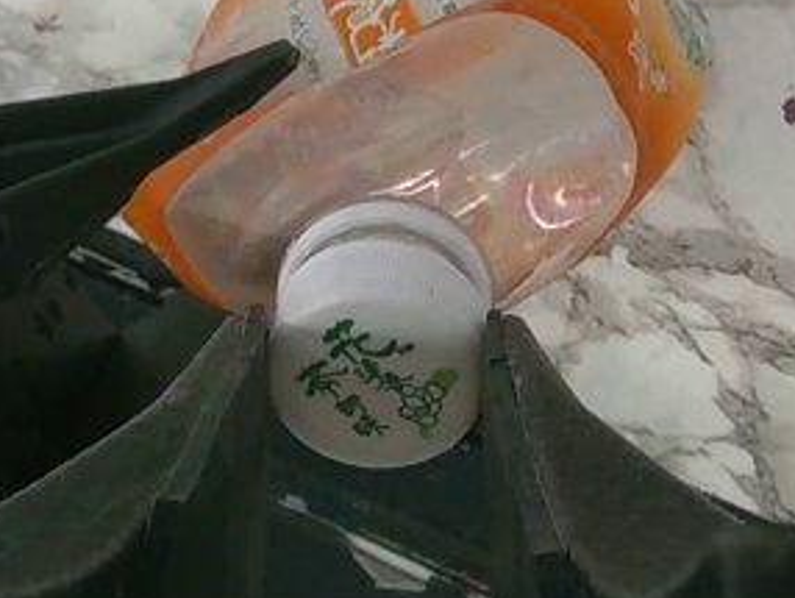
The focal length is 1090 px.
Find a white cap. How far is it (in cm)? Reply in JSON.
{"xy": [387, 290], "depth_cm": 14.3}
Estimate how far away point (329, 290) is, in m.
0.144
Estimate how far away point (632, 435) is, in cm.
39.1
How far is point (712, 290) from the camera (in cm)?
36.3
